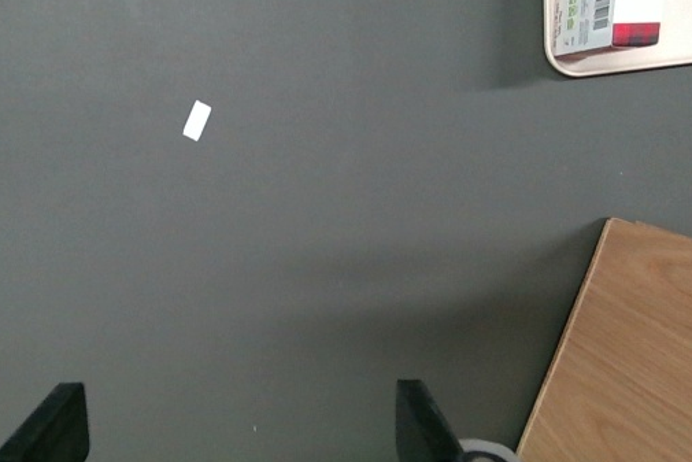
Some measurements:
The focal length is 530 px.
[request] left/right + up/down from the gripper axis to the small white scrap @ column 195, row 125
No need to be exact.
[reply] 0.07 m left and 0.08 m up.
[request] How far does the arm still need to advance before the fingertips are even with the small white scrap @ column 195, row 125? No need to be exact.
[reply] 0.40 m.
